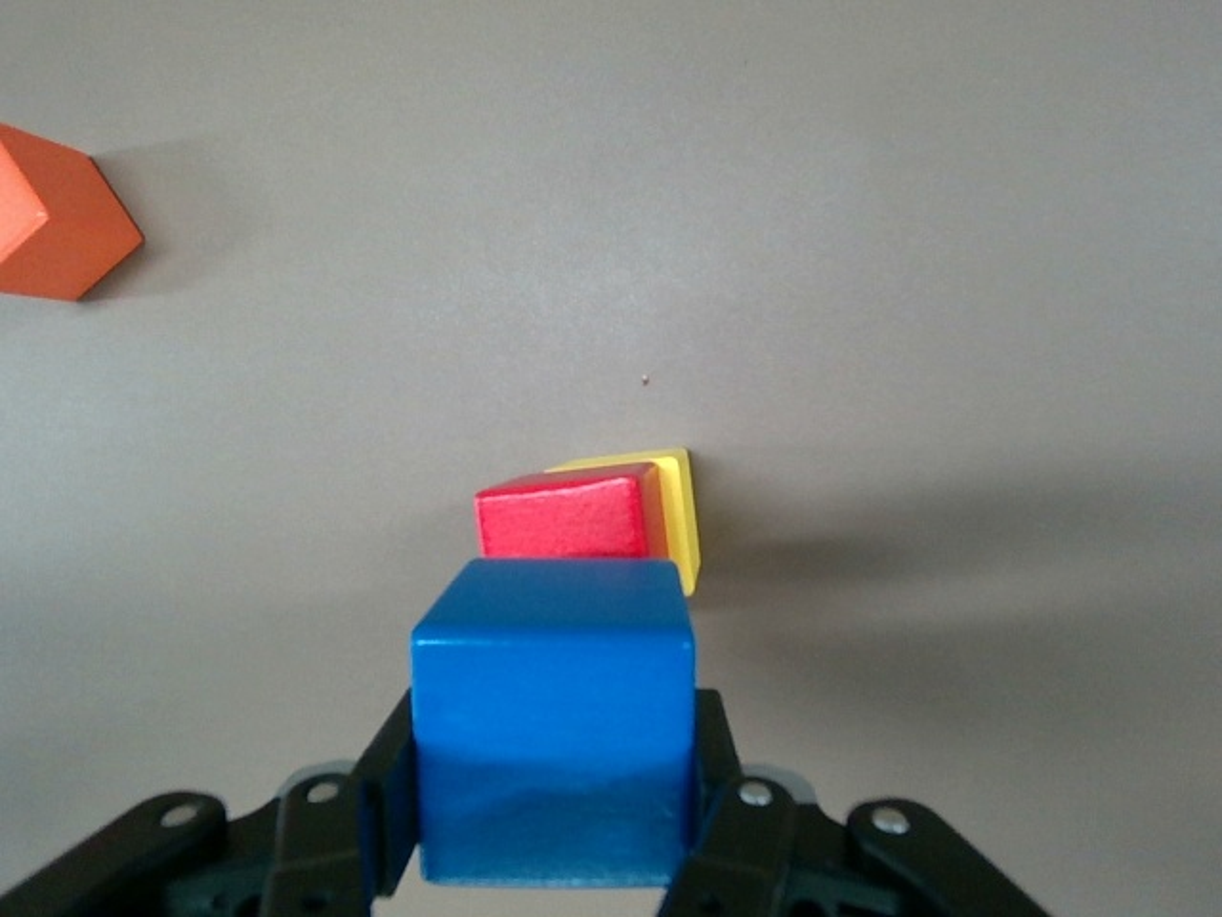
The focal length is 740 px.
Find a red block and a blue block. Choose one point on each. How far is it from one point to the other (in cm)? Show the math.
Red block: pixel (592, 511), depth ≈ 20.4 cm
Blue block: pixel (554, 667), depth ≈ 13.3 cm
Offset in the image plane ≈ 2.4 cm
Depth offset = 20.4 − 13.3 = 7.1 cm
Straight-line distance = √(offset in the image plane² + depth offset²) = √(2.4² + 7.1²) = 7.5 cm
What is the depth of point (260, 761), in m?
0.351
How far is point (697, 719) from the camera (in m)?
0.140
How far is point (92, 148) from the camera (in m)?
0.335
